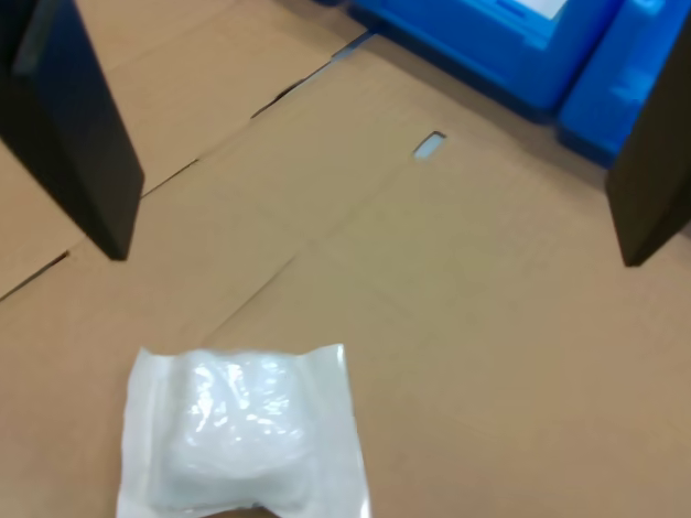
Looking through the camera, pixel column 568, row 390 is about 303 mm away.
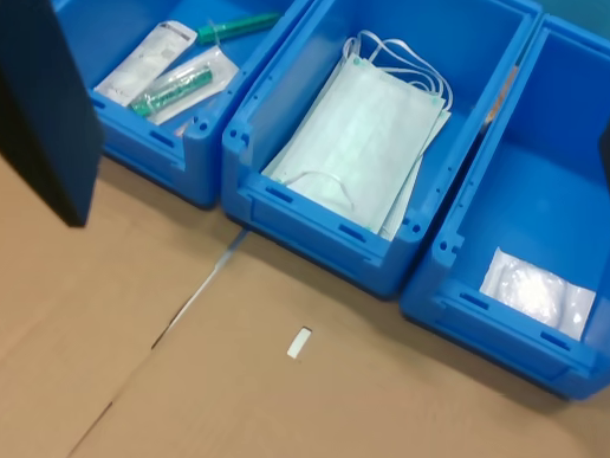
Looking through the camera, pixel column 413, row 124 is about 630 mm away.
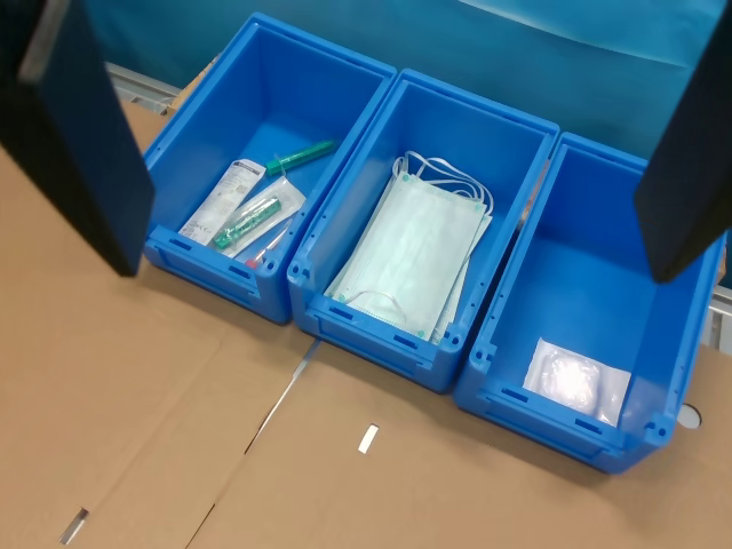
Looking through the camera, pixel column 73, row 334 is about 622 mm away.
